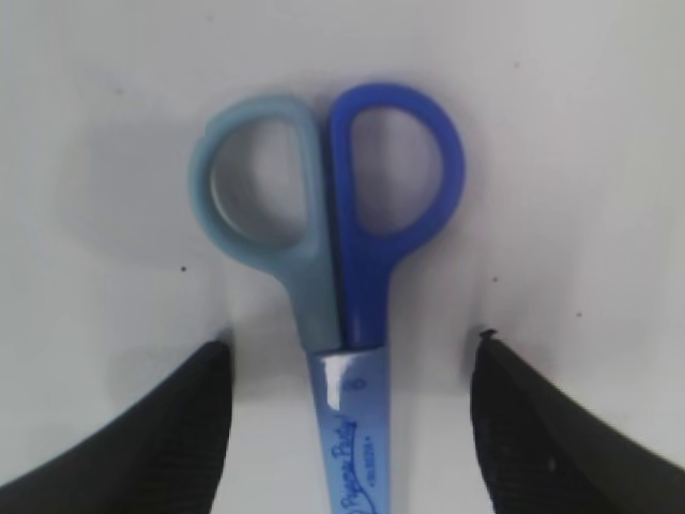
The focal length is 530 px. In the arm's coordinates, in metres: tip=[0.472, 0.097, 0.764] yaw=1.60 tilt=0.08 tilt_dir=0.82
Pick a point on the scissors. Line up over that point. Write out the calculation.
Scissors: at (334, 273)
Spot straight below the gripper: (353, 378)
Gap right in the image ≈ -0.004 m
Gap up in the image ≈ 0.027 m
Image right, in the arm's axes = (cos(yaw), sin(yaw)) = (cos(1.60), sin(1.60)) = (-0.029, 1.000)
Image up, in the arm's axes = (-sin(yaw), cos(yaw)) = (-1.000, -0.029)
Move = gap right × image right + gap up × image up = -0.004 × (-0.029, 1.000) + 0.027 × (-1.000, -0.029) = (-0.027, -0.005) m
Goal = tip + move = (0.472, 0.097) + (-0.027, -0.005) = (0.445, 0.092) m
Length of the move = √((-0.027)² + (-0.005)²) = 0.027 m
Lined up already (within 0.02 m)? 0.027 ≥ 0.02, so no
